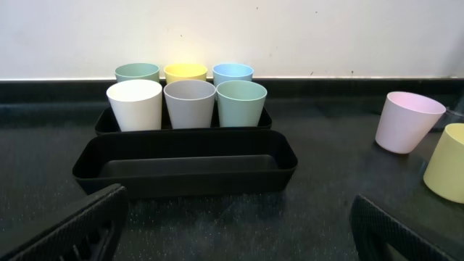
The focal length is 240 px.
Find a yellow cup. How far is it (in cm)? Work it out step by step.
Location: (449, 162)
Endpoints: (443, 131), (443, 197)
Span in pixels = 197 - 131 = 66 px
Actual span: about 8.7 cm
Depth = focal length * actual span / span in pixels = 240 * 8.7 / 66 = 31.6 cm
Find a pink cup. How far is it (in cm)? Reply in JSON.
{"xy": [407, 121], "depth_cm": 35.4}
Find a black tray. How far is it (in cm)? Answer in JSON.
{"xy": [185, 163], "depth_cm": 34.5}
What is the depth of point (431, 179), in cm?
31.9
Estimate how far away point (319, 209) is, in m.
0.285
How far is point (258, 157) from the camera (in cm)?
36.4
